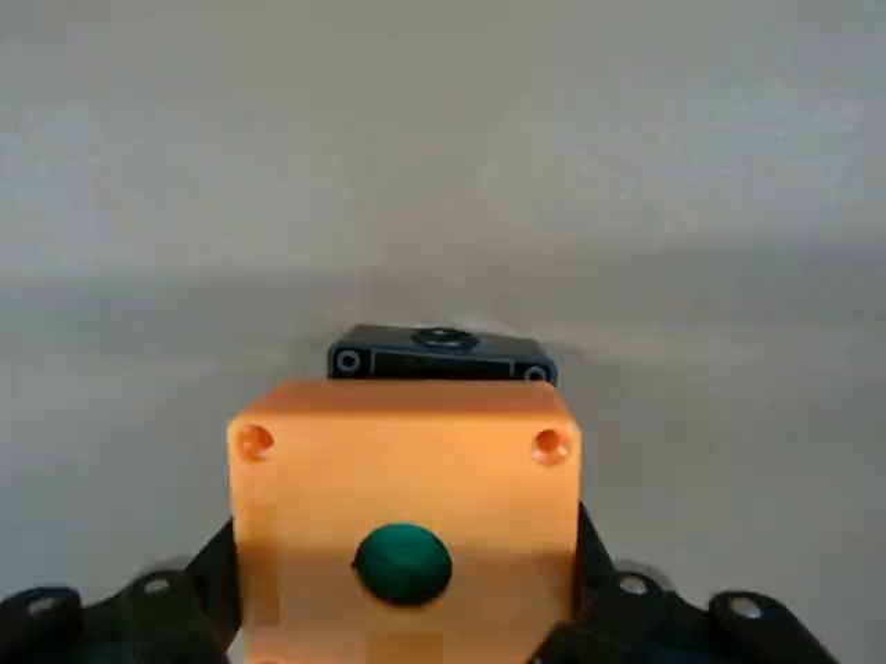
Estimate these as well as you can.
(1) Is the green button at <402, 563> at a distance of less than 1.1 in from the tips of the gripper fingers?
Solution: No.
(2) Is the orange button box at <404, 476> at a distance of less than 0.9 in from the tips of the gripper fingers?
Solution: No.
